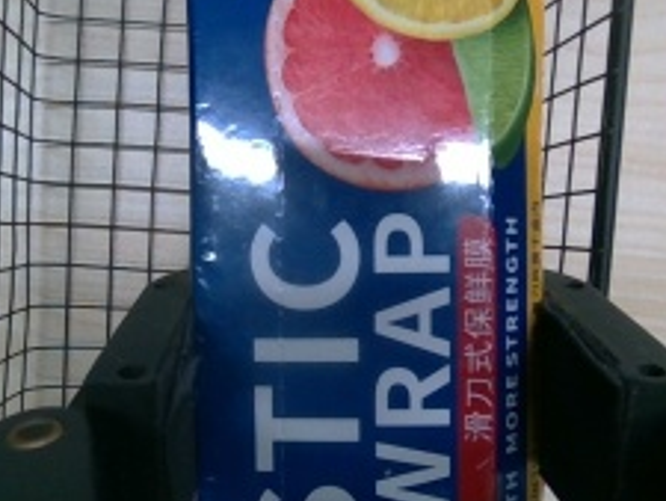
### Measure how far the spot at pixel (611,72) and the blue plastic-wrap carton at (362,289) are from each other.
10.0 centimeters

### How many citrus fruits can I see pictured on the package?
Three citrus fruits

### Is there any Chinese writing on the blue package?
Yes, on a red strip

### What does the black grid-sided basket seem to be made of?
It seems to be made of thin metal wire.

